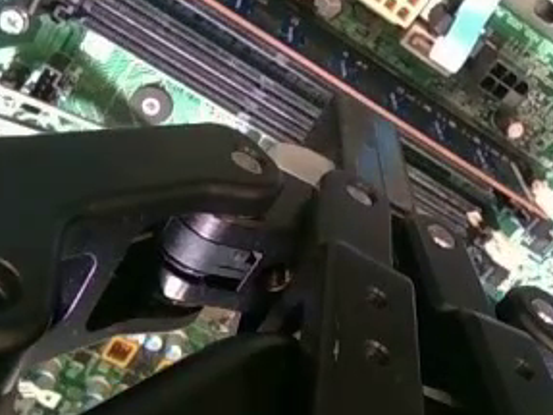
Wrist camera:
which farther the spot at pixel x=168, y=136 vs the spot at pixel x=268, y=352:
spot at pixel x=168, y=136
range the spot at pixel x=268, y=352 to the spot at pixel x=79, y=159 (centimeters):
3
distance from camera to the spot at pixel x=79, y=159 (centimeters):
10
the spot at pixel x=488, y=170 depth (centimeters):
21
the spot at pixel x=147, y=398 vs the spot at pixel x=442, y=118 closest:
spot at pixel x=147, y=398
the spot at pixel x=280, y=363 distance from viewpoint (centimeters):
9
